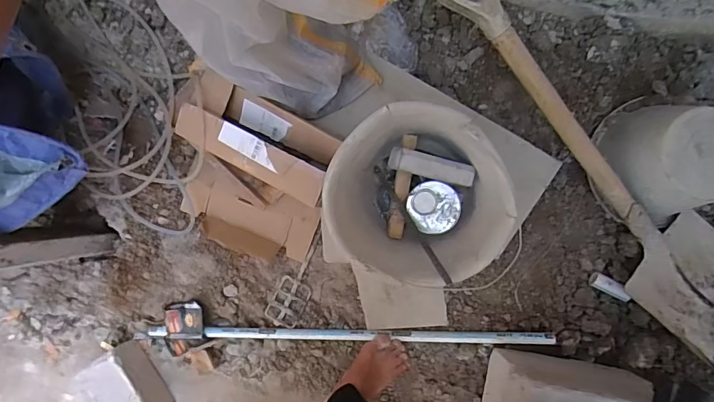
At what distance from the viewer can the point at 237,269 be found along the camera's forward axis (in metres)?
1.014

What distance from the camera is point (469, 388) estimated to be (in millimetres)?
939

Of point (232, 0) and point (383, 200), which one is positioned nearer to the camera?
point (232, 0)

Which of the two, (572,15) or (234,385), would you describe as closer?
(572,15)

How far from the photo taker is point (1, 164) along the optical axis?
77.7cm

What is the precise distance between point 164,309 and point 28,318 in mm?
365

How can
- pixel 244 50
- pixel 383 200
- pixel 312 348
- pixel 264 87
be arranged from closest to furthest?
pixel 244 50 < pixel 264 87 < pixel 383 200 < pixel 312 348

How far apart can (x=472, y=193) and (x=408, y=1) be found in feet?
1.368

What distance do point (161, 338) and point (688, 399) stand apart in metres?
1.049

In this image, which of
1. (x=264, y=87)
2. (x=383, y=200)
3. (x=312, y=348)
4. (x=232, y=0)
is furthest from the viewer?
(x=312, y=348)

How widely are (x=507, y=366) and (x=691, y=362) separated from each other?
16.98 inches

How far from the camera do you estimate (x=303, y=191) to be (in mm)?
826

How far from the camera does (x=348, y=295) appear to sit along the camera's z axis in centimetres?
97.5

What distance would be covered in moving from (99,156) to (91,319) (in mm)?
411

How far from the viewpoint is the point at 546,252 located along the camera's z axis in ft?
2.990

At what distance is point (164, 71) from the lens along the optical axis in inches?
38.41

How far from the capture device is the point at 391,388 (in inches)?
38.31

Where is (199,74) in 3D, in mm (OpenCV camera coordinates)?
(-303, -243, 857)

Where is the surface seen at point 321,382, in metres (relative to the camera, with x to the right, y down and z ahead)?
(-0.080, 0.415, 1.021)

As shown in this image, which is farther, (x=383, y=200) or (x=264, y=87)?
(x=383, y=200)

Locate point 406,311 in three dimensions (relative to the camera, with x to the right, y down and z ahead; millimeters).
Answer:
(104, 234, 941)

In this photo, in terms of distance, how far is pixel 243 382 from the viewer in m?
1.044

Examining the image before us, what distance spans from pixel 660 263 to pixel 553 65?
439 millimetres
